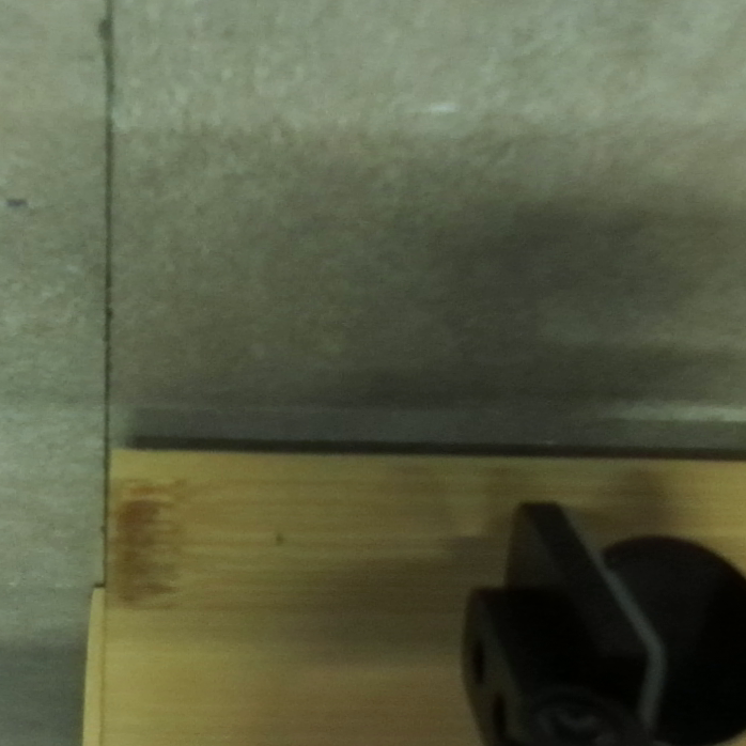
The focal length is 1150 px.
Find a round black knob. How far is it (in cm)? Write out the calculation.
Position in the image: (708, 650)
Opposite edges: (675, 539), (731, 738)
Span in the image = √((731 − 675)² + (738 − 539)²) = 207 px
True span ≈ 2.9 cm
Depth = focal length × true span ÷ span in the image = 1150 × 2.9 ÷ 207 = 16.1 cm
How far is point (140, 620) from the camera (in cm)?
17.8
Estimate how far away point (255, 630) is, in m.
0.177
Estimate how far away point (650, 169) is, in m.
0.141
